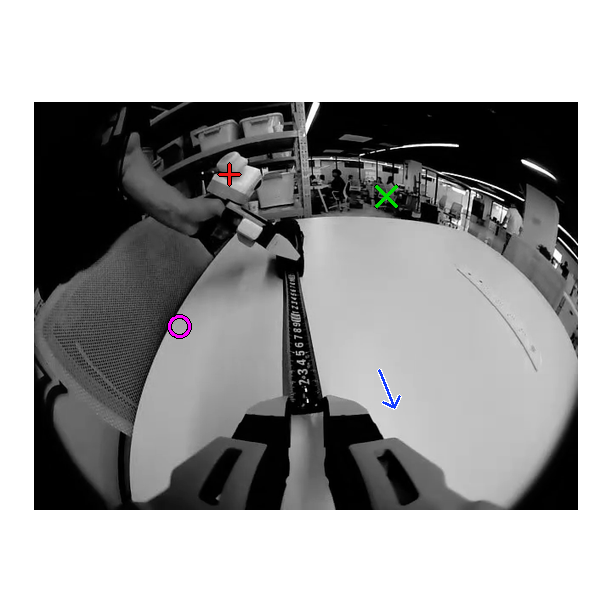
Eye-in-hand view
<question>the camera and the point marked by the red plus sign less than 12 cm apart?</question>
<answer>nope</answer>
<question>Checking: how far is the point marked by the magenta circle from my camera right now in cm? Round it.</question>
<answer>22</answer>
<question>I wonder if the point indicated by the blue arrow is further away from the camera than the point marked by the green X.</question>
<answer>nope</answer>
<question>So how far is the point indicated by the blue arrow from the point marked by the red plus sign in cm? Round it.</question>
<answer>35</answer>
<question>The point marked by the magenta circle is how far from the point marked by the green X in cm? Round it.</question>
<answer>555</answer>
